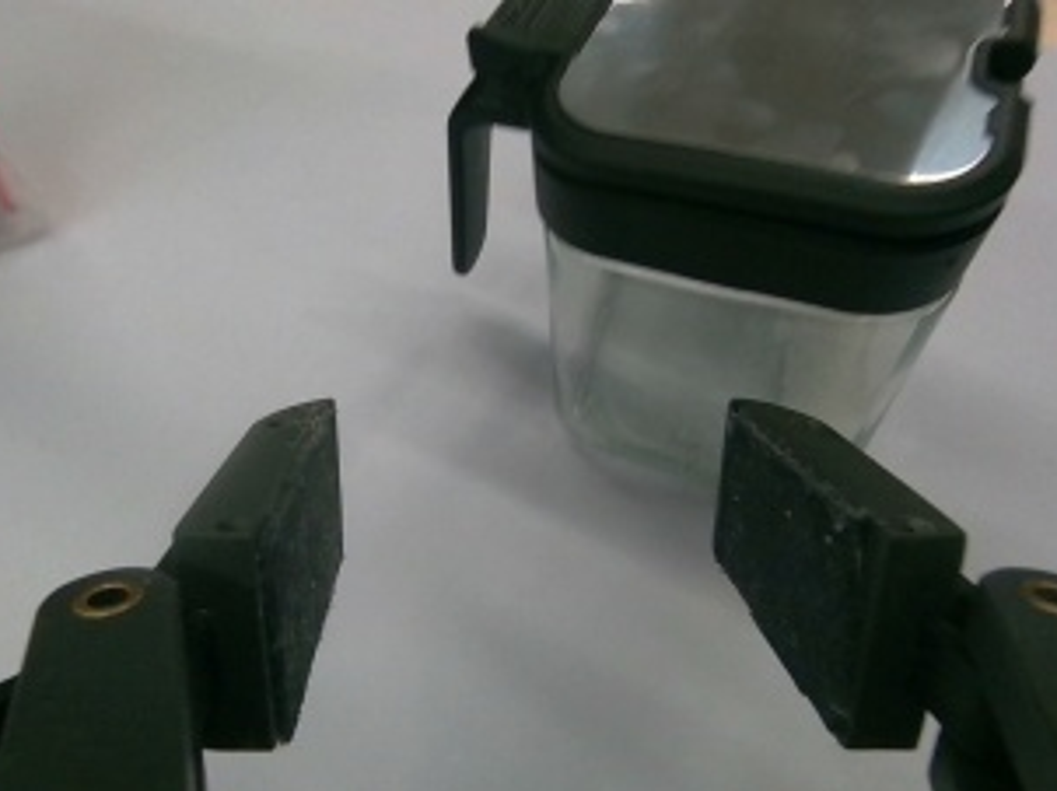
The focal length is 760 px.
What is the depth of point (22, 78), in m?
0.327
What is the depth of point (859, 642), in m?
0.073
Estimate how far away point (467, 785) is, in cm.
15.0
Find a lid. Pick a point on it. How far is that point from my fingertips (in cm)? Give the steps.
Where the fingertips would meet: pixel (531, 463), depth: about 11.2 cm
Lid: pixel (824, 113), depth: about 11.5 cm
Ahead = object depth - fingertip depth = 11.5 - 11.2 = 0.3 cm
Right of the fingertips: about 4.5 cm
Down from the fingertips: about -5.3 cm
Distance = sqrt(ahead^2 + right^2 + down^2) = sqrt(0.3^2 + 4.5^2 + (-5.3)^2) = 7.0 cm
